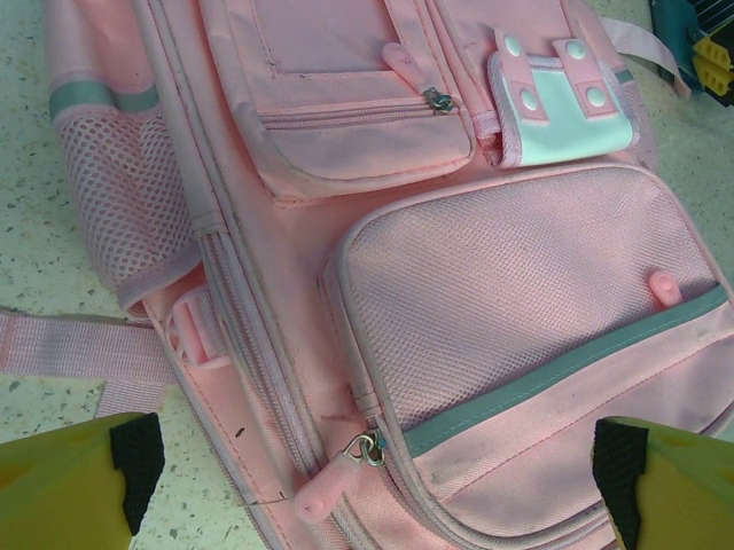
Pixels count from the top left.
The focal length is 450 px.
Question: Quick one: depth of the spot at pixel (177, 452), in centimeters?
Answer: 21.3 centimeters

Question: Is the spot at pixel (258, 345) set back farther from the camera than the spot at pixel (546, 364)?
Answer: nope

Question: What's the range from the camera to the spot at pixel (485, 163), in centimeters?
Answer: 22.8 centimeters

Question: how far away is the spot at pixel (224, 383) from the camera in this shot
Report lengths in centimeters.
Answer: 18.8 centimeters

